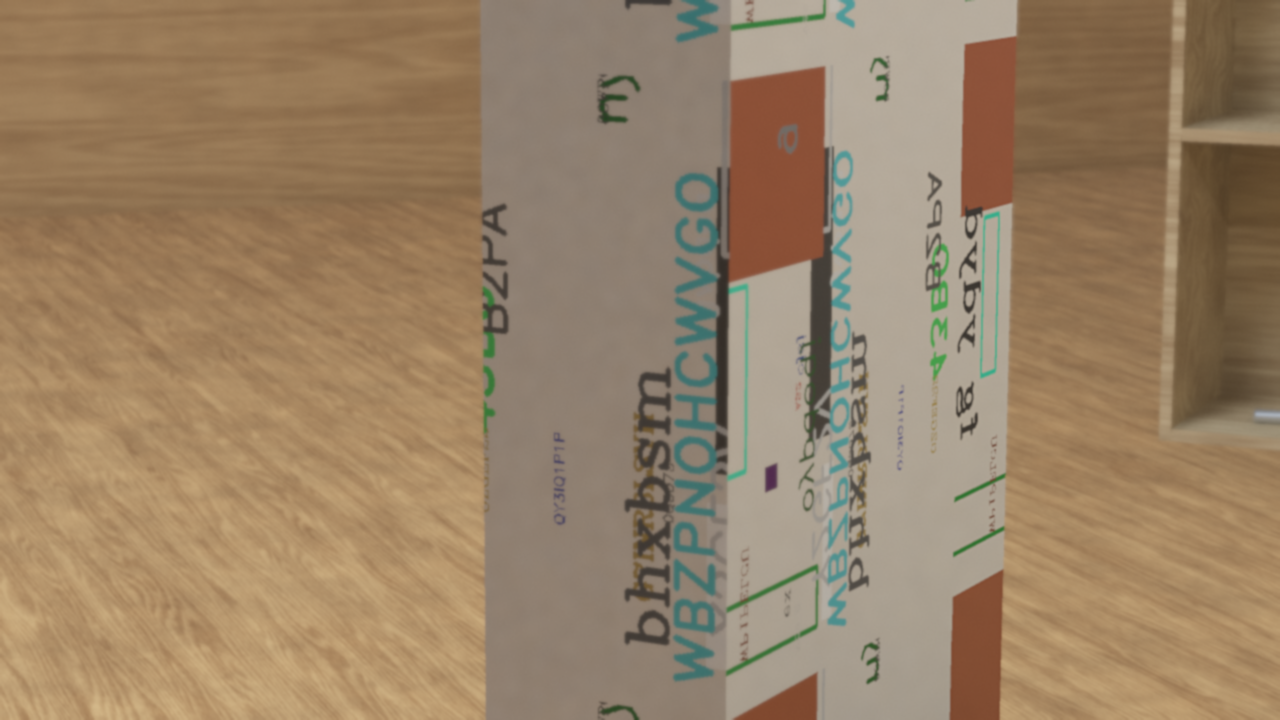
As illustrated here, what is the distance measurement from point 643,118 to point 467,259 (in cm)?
296.0

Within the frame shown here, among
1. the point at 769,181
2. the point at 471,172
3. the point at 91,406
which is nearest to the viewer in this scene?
the point at 769,181

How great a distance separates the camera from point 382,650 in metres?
1.77

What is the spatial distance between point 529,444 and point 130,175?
3.39m

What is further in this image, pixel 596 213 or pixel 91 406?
pixel 91 406

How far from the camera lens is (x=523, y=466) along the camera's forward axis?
41.8 centimetres

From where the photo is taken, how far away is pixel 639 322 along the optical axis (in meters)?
0.41

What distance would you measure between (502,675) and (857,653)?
0.06 meters

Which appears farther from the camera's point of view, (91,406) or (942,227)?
(91,406)

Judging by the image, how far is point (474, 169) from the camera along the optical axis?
3.90 m

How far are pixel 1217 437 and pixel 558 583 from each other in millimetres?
1994

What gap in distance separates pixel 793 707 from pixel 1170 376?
197.8 centimetres

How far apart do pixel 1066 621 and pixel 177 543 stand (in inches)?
24.06

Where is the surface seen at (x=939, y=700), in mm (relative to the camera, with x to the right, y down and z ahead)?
(48, 54, 473)

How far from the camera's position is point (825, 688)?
1.428 feet

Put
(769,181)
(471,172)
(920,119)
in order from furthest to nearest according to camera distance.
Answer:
(471,172), (920,119), (769,181)

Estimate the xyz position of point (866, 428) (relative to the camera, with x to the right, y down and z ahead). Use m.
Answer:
(0.033, 0.010, 0.440)

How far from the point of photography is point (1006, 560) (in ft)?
6.52

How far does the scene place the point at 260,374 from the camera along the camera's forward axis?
2651mm

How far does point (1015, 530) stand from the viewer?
6.795 feet

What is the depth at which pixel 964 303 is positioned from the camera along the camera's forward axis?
46.8 centimetres

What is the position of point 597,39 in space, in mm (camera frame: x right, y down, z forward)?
(-6, -43, 401)

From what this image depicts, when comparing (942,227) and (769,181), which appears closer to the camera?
(769,181)
